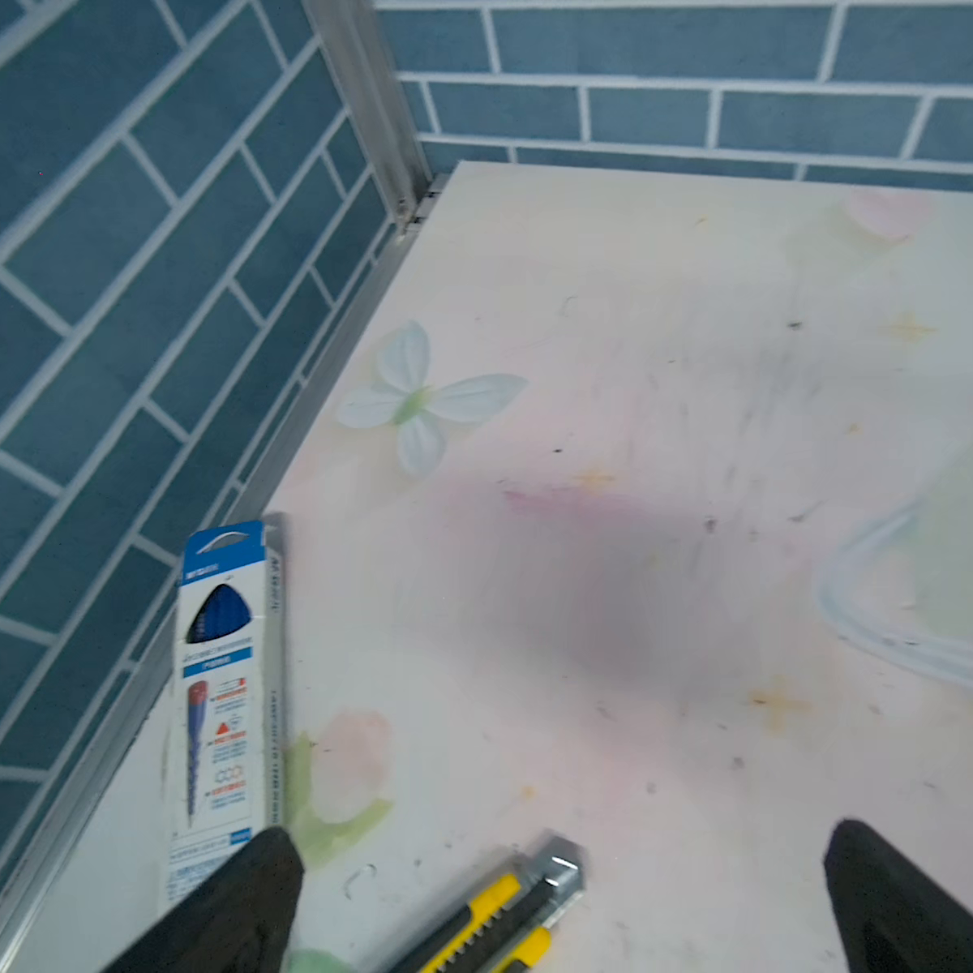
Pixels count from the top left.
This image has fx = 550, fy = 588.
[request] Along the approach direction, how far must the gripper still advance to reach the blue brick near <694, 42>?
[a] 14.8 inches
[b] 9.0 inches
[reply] [a] 14.8 inches
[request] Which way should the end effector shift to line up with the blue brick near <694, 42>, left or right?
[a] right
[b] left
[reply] [a] right
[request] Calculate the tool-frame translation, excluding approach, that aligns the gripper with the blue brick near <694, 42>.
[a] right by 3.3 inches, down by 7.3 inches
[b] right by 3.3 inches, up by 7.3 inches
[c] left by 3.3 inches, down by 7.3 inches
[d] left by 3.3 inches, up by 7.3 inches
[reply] [b] right by 3.3 inches, up by 7.3 inches
